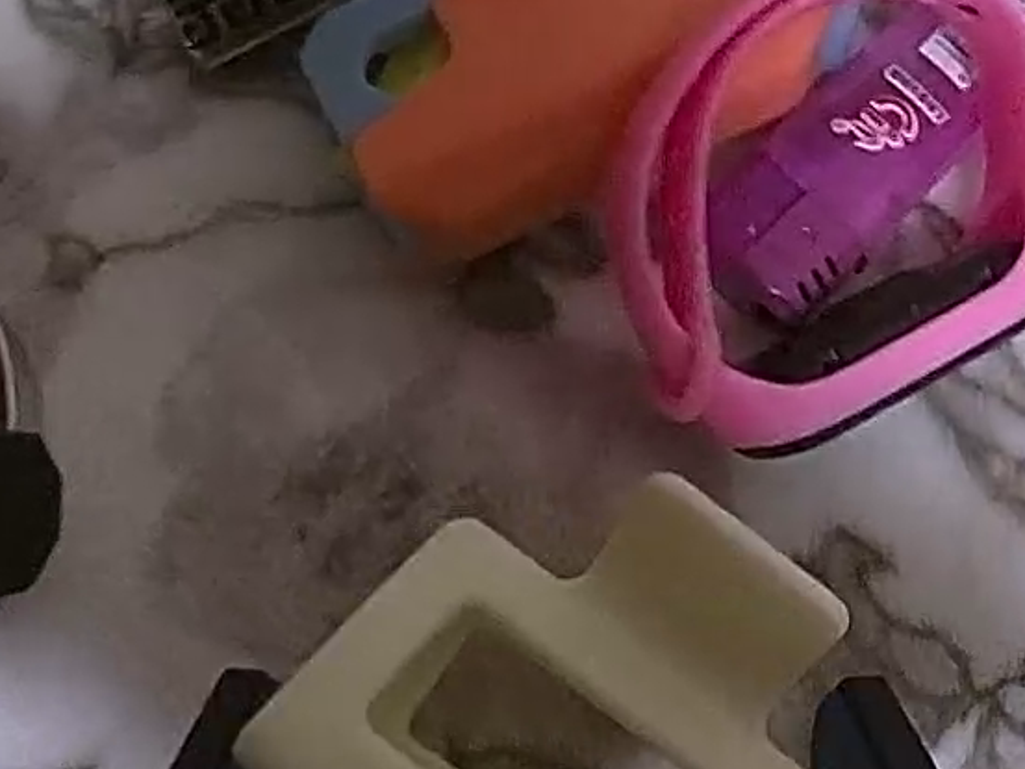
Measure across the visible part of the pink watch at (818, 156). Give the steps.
Real span ≈ 4.7 cm
Edge pixels: (743, 4), (930, 379)
Apparent span = √((930 - 743)² + (379 - 4)²) = 419 px
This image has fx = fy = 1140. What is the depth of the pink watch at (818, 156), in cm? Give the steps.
Depth = focal length × real span / apparent span = 1140 × 4.7 / 419 = 12.8 cm
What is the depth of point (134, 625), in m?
0.134
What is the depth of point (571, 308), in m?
0.144
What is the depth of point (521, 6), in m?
0.137
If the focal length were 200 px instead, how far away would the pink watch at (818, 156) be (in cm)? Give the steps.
Depth = focal length × real span / apparent span = 200 × 4.7 / 419 = 2.2 cm
